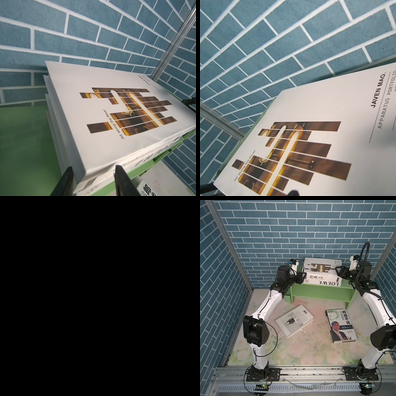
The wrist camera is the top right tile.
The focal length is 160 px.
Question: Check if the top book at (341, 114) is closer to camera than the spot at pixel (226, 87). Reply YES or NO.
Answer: YES.

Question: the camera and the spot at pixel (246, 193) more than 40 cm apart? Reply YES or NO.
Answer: NO.

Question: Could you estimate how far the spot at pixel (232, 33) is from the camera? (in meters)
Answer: 0.430 m.

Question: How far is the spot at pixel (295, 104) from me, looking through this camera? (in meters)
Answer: 0.269 m.

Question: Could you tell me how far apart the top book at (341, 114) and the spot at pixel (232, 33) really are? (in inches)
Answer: 13.6 in.

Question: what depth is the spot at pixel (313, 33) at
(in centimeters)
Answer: 32.1 cm.

